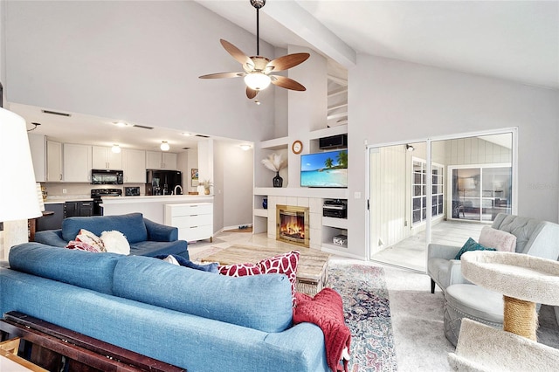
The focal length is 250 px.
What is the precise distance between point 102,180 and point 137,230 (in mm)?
3834

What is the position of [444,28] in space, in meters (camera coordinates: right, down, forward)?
(1.50, -1.44, 2.33)

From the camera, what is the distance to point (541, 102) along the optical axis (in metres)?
2.71

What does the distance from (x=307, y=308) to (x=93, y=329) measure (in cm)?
89

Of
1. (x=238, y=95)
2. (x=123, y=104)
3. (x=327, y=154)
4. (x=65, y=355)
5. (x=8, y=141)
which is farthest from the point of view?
(x=238, y=95)

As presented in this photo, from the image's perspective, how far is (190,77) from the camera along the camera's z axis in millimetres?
4863

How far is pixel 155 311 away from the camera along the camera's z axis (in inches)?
39.6

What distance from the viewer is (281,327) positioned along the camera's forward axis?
0.97 meters

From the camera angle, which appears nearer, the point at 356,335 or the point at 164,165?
the point at 356,335

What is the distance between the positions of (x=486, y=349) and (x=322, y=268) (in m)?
1.53

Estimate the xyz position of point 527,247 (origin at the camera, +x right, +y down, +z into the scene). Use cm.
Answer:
(211, 52, 216)

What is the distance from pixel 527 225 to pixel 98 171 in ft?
25.7

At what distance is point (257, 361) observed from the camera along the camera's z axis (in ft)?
2.70

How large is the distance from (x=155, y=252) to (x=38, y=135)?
4148mm

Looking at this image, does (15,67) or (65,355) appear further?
(15,67)

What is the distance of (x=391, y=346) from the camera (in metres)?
1.99

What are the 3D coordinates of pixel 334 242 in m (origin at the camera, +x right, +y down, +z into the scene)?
(1.04, 1.05, 4.76)

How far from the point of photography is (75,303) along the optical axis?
111 cm

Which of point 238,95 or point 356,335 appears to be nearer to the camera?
point 356,335

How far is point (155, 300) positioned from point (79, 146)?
6.68 metres

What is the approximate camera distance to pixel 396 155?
411 centimetres

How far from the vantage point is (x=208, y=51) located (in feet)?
16.9

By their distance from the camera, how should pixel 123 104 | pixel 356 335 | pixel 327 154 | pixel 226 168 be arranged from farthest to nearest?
pixel 226 168
pixel 327 154
pixel 123 104
pixel 356 335
